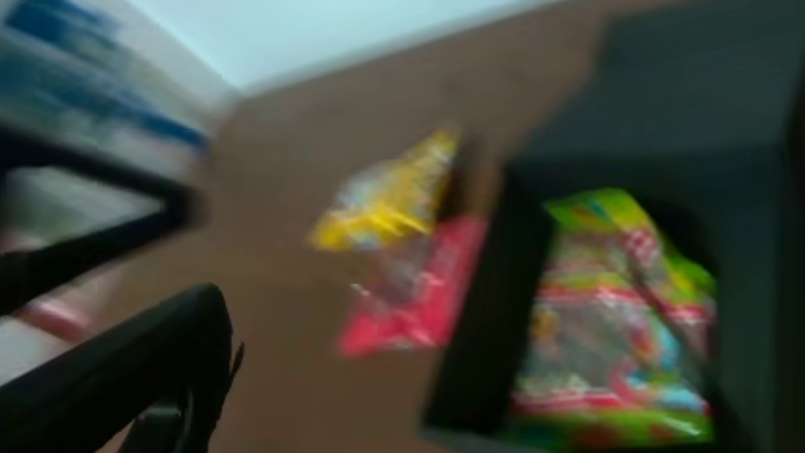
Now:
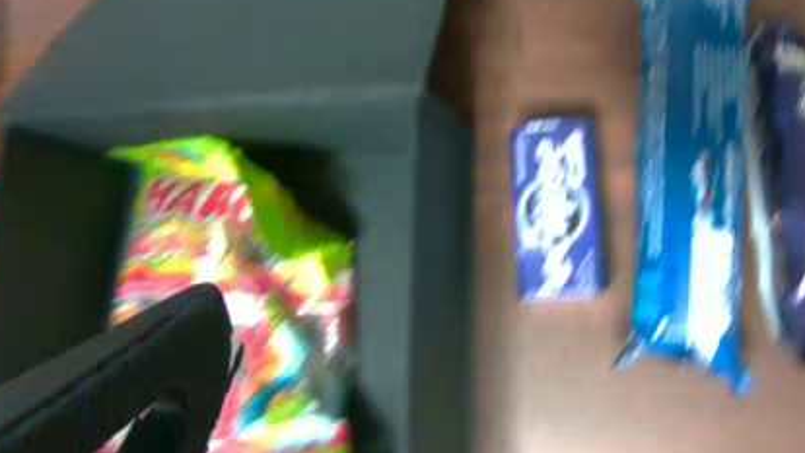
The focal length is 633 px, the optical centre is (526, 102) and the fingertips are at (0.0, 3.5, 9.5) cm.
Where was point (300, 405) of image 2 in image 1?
[674, 381]
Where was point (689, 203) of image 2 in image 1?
out of view
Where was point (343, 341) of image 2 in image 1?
[705, 349]
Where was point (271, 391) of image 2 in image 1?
[651, 368]
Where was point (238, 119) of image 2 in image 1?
[640, 173]
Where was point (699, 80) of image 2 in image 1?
out of view
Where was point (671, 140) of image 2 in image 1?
out of view
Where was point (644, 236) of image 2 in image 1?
out of view
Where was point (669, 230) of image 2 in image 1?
out of view
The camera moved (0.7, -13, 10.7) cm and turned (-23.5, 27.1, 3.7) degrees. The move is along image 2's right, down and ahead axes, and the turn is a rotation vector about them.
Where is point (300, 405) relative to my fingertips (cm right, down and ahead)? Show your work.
In image 1: (674, 381)
Lens distortion: small
With the camera's turn undone = (674, 381) rotated by (23.5, -27.1, -3.7) degrees = (373, 101)
Disparity in y = 101 - 405 = -304 px
Pixels from centre = 101 - 102 = -1 px
Depth = (focal length * move down - pixels from centre * move ahead) / disparity = (633 * (-13) - (-1) * 10.7) / (-304) = (-8229 - (-10.7)) / (-304) = -8218.3 / (-304) = 27.0 cm
Right of the camera ~ -9.8 cm
Down from the camera ~ 13.1 cm
Offset = (right, down, depth) - fingertips = (-9.8, 13.1, 27.0) - (0.0, 3.5, 9.5) = (-9.8, 9.6, 17.5) cm
Between the fingers? no
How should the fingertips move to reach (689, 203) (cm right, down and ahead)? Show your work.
In image 1: out of view, so can't triangulate
Depth ~ 25.5 cm
Right of the camera = (x - centre x) * depth / focal length = (689 - 526) * 25.5 / 633 = 6.6 cm
Down from the camera = (y - centre y) * depth / focal length = (203 - 102) * 25.5 / 633 = 4.1 cm
Offset = (right, down, depth) - fingertips = (6.6, 4.1, 25.5) - (0.0, 3.5, 9.5) = (6.6, 0.6, 16.0) cm
Between the fingers? no
